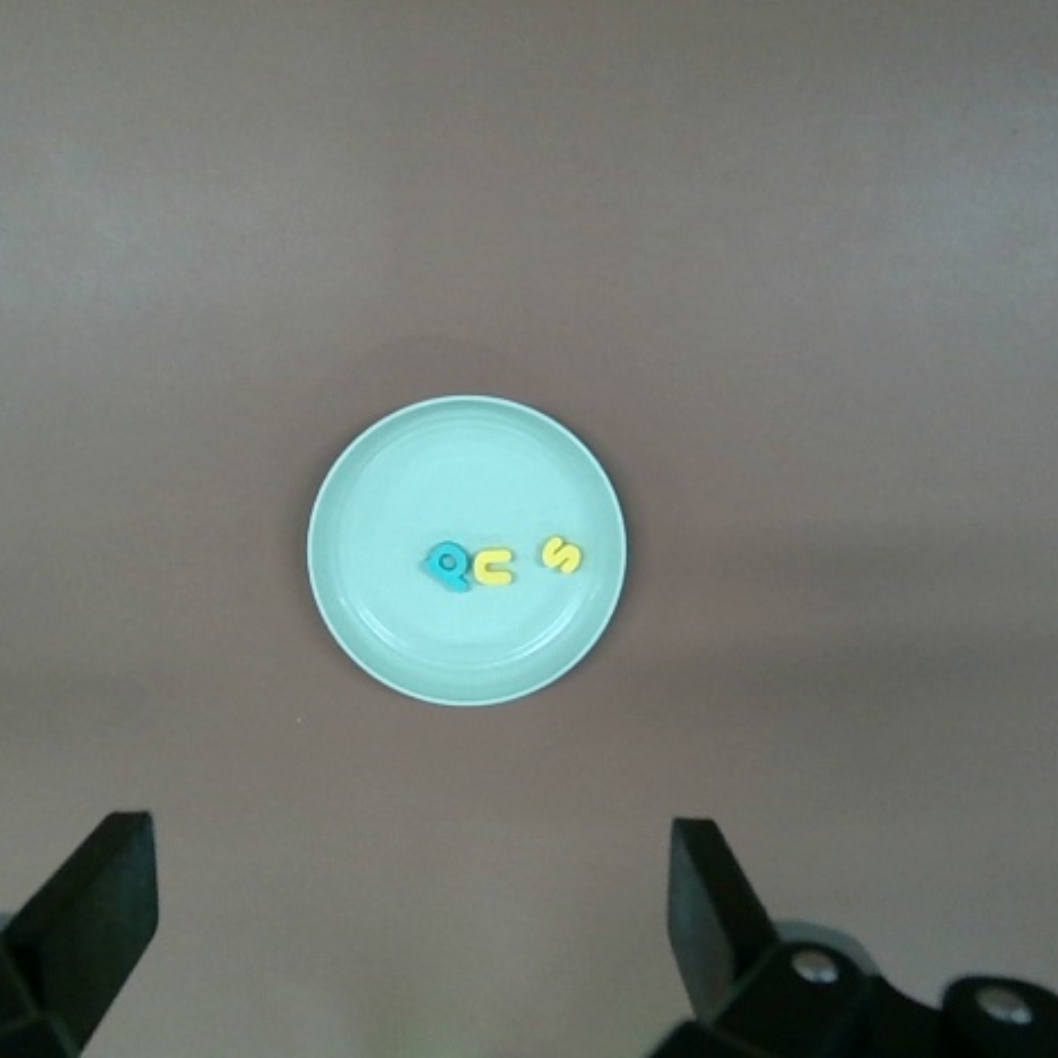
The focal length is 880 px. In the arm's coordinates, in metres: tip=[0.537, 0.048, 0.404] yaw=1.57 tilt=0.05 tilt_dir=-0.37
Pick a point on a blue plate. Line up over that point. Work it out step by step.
Blue plate: at (460, 480)
Spot straight below the gripper: (465, 511)
Error right in the picture ≈ -0.004 m
Error up in the picture ≈ 0.020 m
Picture right, in the arm's axes = (cos(yaw), sin(yaw)) = (cos(1.57), sin(1.57)) = (0.001, 1.000)
Picture up, in the arm's axes = (-sin(yaw), cos(yaw)) = (-1.000, 0.001)
Move = error right * picture right + error up * picture up = -0.004 * (0.001, 1.000) + 0.020 * (-1.000, 0.001) = (-0.020, -0.004) m
Target = tip + move = (0.537, 0.048) + (-0.020, -0.004) = (0.517, 0.044) m
Length of the move = sqrt((-0.020)^2 + (-0.004)^2) = 0.02040 m
Lined up to begin with (within 0.02 m)? 0.02040 >= 0.02, so no
